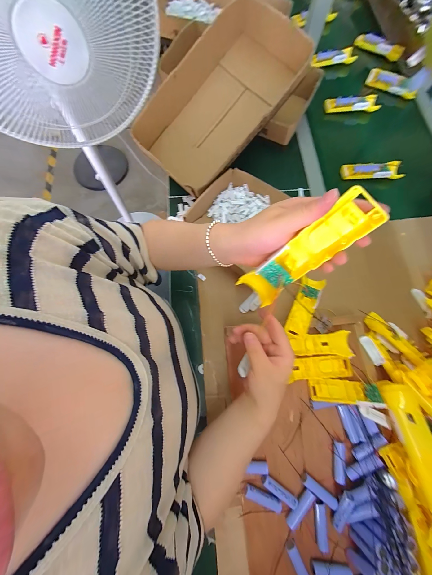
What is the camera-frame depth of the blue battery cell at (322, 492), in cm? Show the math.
Edges: (302, 477), (337, 507)
Real span across the line of sight ≈ 8.2 cm
Span in pixels = sqrt((337 - 302)^2 + (507 - 477)^2) = 46 px
Focal length ≈ 200 px
Depth = focal length * real span / span in pixels = 200 * 8.2 / 46 = 35.7 cm
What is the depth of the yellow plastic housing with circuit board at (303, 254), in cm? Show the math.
Edges: (255, 298), (376, 201)
Real span across the line of sight ≈ 17.3 cm
Span in pixels = sqrt((376 - 255)^2 + (298 - 201)^2) = 155 px
Depth = focal length * real span / span in pixels = 200 * 17.3 / 155 = 22.3 cm
